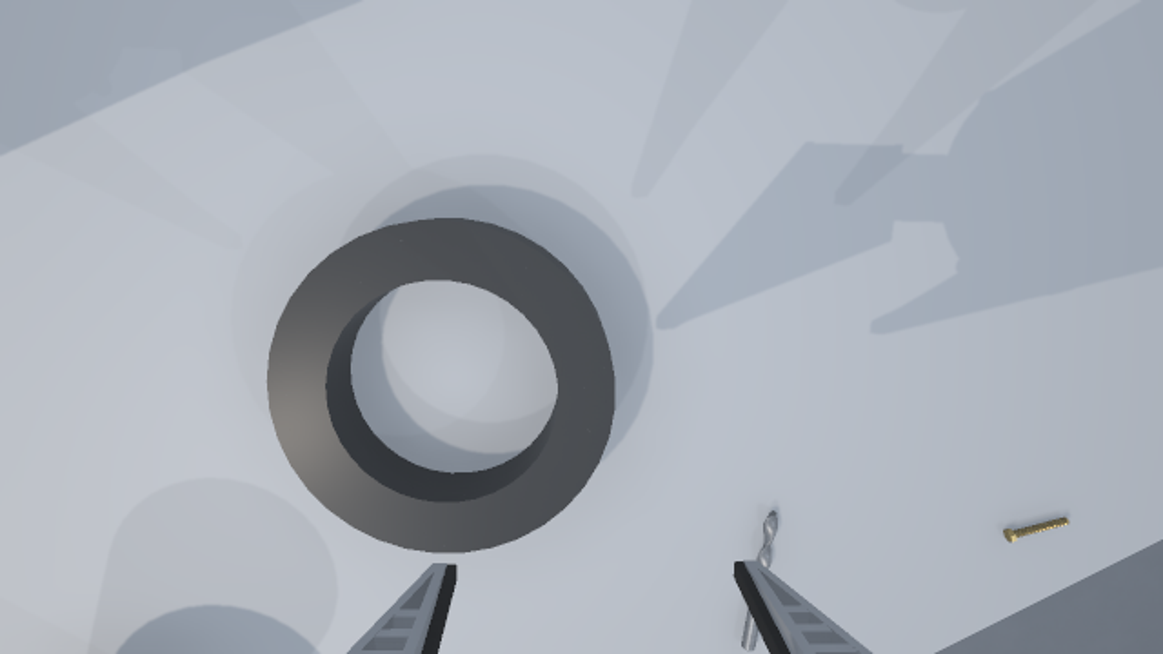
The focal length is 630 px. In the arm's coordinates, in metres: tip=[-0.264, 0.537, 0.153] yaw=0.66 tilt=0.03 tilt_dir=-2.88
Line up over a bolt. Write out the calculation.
Bolt: at (1033, 529)
Spot straight below the gripper: (587, 449)
Gap right in the picture: about 0.174 m
Gap up in the picture: about -0.039 m
Picture right, in the arm's axes = (cos(yaw), sin(yaw)) = (cos(0.66), sin(0.66)) = (0.790, 0.613)
Picture up, in the arm's axes = (-sin(yaw), cos(yaw)) = (-0.613, 0.790)
Move = gap right * picture right + gap up * picture up = 0.174 * (0.790, 0.613) + (-0.039) * (-0.613, 0.790) = (0.161, 0.076) m
Target = tip + move = (-0.264, 0.537) + (0.161, 0.076) = (-0.103, 0.613) m
Distance to move = sqrt(0.161^2 + 0.076^2) = 0.178 m
Lined up already (within 0.02 m)? 0.178 >= 0.02, so no
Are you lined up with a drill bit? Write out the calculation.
Drill bit: at (765, 560)
Spot straight below the gripper: (587, 449)
Gap right in the picture: about 0.071 m
Gap up in the picture: about -0.052 m
Picture right, in the arm's axes = (cos(yaw), sin(yaw)) = (cos(0.66), sin(0.66)) = (0.790, 0.613)
Picture up, in the arm's axes = (-sin(yaw), cos(yaw)) = (-0.613, 0.790)
Move = gap right * picture right + gap up * picture up = 0.071 * (0.790, 0.613) + (-0.052) * (-0.613, 0.790) = (0.088, 0.002) m
Target = tip + move = (-0.264, 0.537) + (0.088, 0.002) = (-0.176, 0.539) m
Distance to move = sqrt(0.088^2 + 0.002^2) = 0.088 m
Lined up (within 0.02 m)? 0.088 >= 0.02, so no
